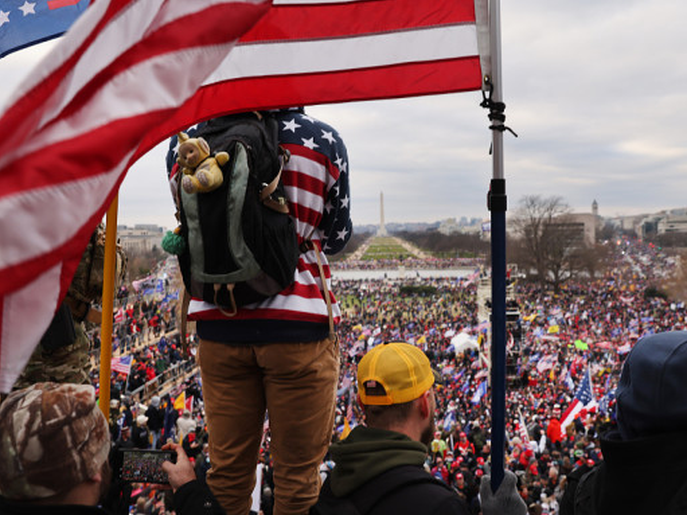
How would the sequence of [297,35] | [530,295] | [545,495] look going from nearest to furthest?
[297,35], [545,495], [530,295]

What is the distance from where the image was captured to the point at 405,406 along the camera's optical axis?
2.15 metres

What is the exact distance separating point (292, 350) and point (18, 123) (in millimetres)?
1275

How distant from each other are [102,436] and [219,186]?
0.93 meters

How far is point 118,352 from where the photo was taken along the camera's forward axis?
76.8 feet

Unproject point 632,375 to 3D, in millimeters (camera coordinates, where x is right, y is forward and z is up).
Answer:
(848, 1799, -347)

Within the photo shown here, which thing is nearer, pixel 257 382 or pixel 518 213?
pixel 257 382

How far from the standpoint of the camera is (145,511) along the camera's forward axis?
256 inches

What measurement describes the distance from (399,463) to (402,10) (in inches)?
73.6

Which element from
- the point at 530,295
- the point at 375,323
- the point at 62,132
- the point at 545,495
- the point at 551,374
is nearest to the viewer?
the point at 62,132

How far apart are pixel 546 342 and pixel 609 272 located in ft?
111

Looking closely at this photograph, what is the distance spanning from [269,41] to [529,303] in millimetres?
42365

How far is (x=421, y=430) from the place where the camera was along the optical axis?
2.18 m

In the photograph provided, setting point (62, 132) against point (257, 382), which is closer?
point (62, 132)

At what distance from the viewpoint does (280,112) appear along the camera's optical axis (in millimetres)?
2742

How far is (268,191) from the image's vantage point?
2269 millimetres

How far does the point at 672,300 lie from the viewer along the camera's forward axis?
40683mm

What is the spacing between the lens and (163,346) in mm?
24108

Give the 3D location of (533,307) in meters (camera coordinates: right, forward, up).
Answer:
(12.24, 39.65, -3.22)

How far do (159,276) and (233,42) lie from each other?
34.3 metres

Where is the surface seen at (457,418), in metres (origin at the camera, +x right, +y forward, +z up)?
(3.04, 16.30, -4.30)

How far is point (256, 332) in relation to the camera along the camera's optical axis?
2.38 metres

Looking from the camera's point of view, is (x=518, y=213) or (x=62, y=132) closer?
(x=62, y=132)
